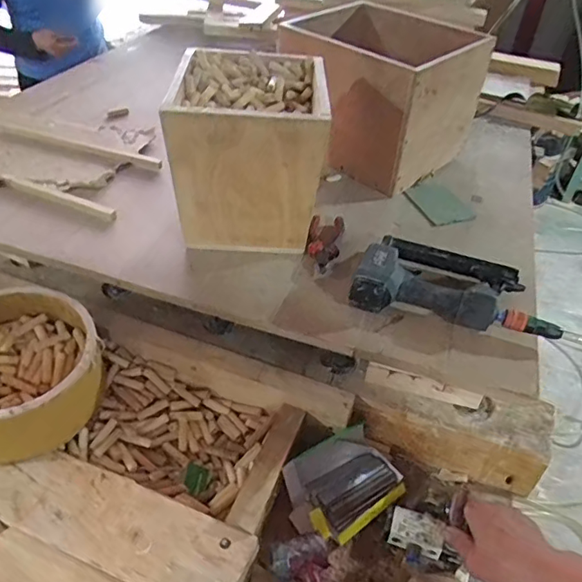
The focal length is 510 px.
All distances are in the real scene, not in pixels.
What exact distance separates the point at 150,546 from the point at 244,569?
0.369ft

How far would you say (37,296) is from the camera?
74.0cm

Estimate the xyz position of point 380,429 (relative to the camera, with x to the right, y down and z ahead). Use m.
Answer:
(0.131, 0.203, 0.740)

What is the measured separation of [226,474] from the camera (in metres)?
0.71

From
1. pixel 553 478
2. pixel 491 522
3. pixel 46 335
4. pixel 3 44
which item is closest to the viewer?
pixel 491 522

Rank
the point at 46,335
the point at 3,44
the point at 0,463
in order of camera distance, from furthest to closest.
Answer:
the point at 3,44
the point at 46,335
the point at 0,463

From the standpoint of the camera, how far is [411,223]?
92.0cm

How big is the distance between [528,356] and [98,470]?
22.90 inches

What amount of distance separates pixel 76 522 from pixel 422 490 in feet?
1.47

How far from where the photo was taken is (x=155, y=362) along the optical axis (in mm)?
792

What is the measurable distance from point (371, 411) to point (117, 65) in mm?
1431

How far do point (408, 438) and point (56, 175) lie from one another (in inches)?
31.20

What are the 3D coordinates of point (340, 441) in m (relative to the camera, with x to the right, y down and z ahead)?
(0.071, 0.217, 0.731)

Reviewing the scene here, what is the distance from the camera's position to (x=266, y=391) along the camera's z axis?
73.1 cm

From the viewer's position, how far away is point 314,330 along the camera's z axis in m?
0.69

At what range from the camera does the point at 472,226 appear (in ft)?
2.91

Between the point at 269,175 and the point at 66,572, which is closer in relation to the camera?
the point at 66,572

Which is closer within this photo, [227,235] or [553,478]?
[227,235]

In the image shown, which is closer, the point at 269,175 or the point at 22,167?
the point at 269,175

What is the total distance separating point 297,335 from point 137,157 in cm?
54.8

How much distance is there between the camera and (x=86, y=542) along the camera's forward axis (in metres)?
0.59

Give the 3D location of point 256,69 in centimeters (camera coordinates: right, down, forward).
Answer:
(-5.8, -37.2, 85.1)

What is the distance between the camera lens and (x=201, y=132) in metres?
0.68
